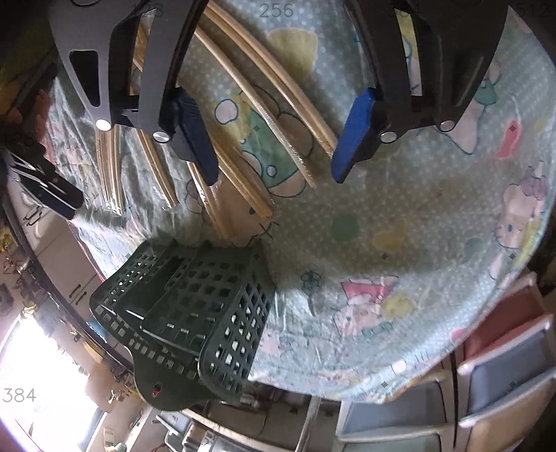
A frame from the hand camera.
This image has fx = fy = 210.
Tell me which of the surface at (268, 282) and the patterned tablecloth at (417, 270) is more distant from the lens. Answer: The surface at (268, 282).
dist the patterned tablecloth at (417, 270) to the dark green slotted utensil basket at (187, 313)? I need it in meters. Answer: Around 0.182 m.
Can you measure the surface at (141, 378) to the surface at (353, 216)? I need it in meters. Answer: Around 0.255 m.
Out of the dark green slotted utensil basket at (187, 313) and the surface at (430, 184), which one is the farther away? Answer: The dark green slotted utensil basket at (187, 313).
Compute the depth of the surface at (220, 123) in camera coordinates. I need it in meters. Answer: Around 0.132 m.
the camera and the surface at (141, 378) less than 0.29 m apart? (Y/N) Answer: Y.
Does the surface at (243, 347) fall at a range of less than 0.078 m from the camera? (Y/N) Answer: N.
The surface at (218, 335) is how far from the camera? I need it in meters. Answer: Around 0.118 m.
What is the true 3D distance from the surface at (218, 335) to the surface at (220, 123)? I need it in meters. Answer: Around 0.140 m.
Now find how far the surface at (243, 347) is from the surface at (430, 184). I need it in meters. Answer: Around 0.179 m.
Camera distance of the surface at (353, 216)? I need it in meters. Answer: Around 0.144 m.
